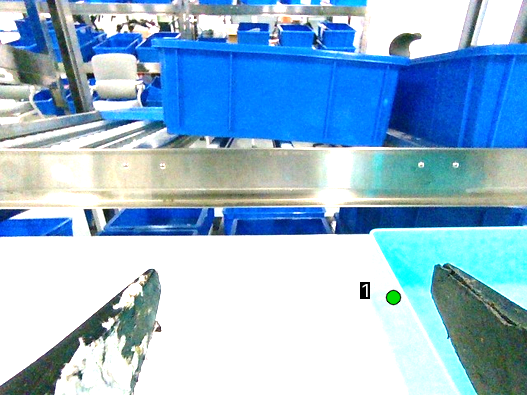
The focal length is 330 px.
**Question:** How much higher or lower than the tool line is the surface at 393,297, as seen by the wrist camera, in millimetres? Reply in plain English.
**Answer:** Just 210 millimetres down.

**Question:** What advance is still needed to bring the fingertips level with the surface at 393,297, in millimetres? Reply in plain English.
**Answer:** Approximately 190 millimetres.

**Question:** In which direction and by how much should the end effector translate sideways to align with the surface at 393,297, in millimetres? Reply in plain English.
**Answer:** It's 134 millimetres to the right.

